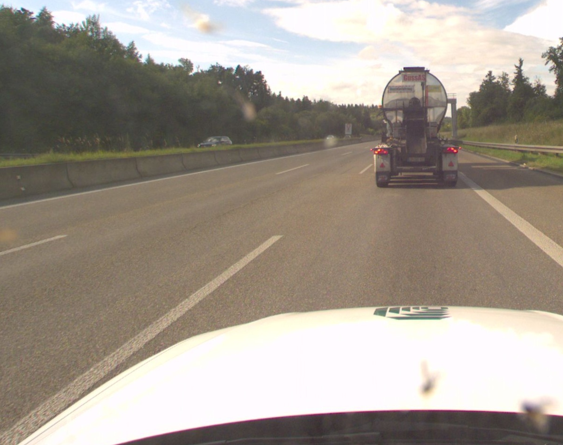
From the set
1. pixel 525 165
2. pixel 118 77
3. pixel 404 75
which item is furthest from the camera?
pixel 118 77

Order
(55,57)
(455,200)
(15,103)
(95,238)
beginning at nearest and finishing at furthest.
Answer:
1. (95,238)
2. (455,200)
3. (15,103)
4. (55,57)

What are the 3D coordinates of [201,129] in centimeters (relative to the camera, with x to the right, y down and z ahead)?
(-1166, -1426, 7468)

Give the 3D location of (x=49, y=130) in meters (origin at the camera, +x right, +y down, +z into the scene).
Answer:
(-19.52, -8.46, 46.31)

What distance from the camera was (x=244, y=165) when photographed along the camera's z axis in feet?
83.4

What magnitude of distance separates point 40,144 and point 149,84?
19401 millimetres

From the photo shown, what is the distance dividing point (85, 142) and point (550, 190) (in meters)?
47.7

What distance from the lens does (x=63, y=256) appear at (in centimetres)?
712

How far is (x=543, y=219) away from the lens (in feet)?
23.7

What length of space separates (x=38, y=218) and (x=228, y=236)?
459 centimetres

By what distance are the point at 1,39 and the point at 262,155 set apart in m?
24.7

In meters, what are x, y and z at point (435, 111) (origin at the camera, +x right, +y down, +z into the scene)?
(4.55, -3.18, 12.71)

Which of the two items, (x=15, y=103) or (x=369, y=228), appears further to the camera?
(x=15, y=103)

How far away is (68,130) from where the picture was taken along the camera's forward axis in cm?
4801

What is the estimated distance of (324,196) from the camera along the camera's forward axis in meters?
11.7

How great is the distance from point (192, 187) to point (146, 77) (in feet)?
159

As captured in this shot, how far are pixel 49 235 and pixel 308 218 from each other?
13.2 ft

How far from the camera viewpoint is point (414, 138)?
1269cm

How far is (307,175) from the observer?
729 inches

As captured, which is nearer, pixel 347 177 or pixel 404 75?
pixel 404 75

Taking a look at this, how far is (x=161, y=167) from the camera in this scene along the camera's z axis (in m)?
21.0

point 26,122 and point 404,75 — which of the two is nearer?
point 404,75

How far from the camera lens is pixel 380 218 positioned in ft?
27.6
